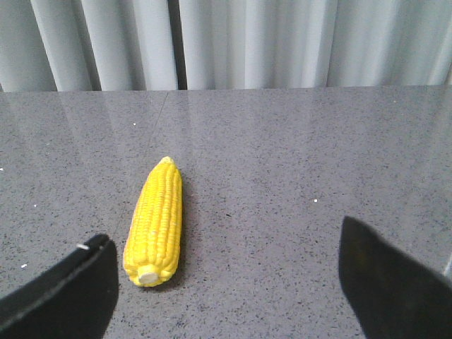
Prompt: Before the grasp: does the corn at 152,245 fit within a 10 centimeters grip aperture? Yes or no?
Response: Yes

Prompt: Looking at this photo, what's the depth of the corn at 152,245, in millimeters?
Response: Roughly 301 millimeters

